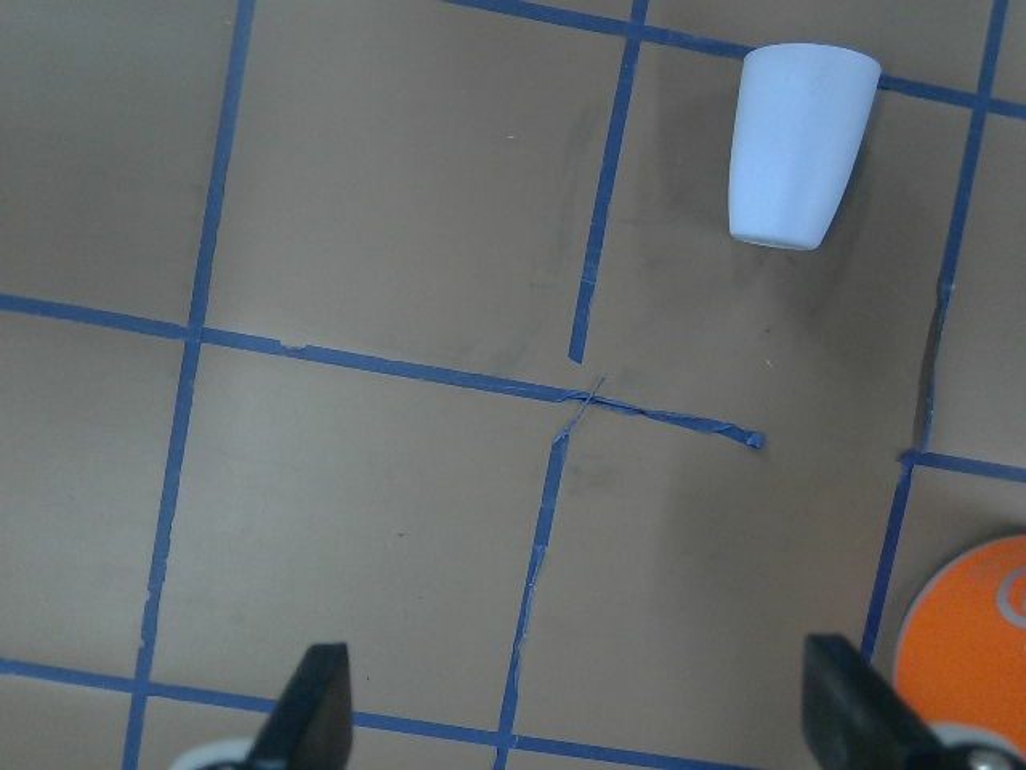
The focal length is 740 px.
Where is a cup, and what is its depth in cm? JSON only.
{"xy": [807, 95], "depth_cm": 42.3}
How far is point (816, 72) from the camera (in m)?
0.42
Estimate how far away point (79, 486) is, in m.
0.48
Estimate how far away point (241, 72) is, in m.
0.47
